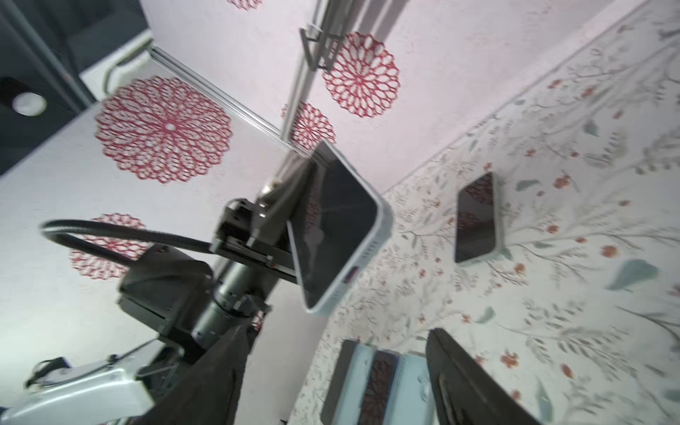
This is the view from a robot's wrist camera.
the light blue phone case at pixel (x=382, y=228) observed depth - 11.3cm
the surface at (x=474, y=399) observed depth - 6.4cm
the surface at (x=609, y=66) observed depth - 30.6cm
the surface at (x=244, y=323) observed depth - 23.4cm
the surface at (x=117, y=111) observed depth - 76.0cm
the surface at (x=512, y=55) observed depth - 44.7cm
